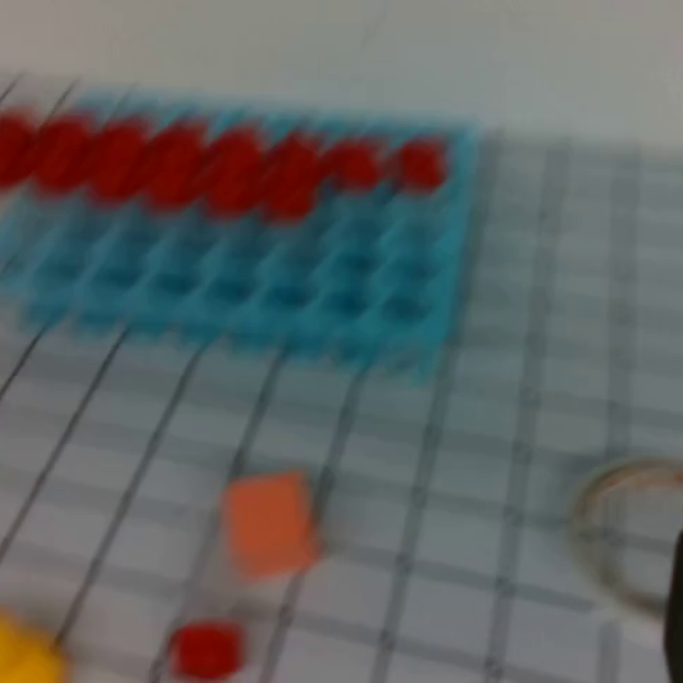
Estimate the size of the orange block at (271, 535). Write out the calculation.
Actual size ≈ 4.6 cm
Endpoints: (259, 477), (279, 573)
Size in the image = sqrt((279 - 259)^2 + (573 - 477)^2) = 98 px
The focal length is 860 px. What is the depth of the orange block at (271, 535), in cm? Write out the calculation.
Distance = focal length * actual size / size in the image = 860 * 4.6 / 98 = 40.4 cm
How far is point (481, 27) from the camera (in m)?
0.568
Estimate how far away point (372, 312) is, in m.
0.461
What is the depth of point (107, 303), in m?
0.487
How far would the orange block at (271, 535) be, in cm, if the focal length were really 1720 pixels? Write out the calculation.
Distance = focal length * actual size / size in the image = 1720 * 4.6 / 98 = 80.7 cm
